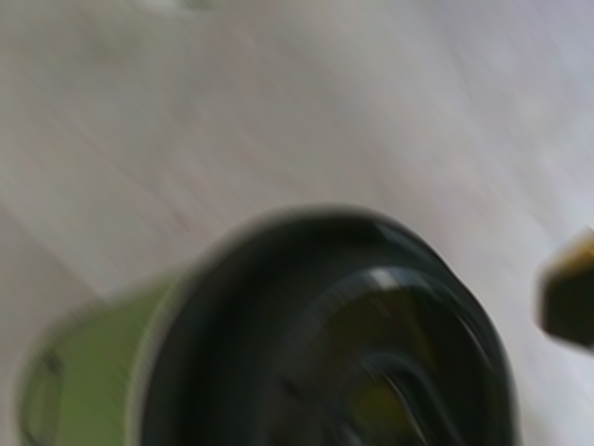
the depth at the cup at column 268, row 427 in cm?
13
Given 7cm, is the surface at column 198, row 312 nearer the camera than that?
No.
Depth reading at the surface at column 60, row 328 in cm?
22
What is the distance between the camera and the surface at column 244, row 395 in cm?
13
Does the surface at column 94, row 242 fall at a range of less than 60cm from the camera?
Yes.
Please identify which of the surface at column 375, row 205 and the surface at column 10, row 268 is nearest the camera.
surface at column 10, row 268
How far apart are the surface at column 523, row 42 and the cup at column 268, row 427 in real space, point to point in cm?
36
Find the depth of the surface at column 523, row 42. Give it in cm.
44
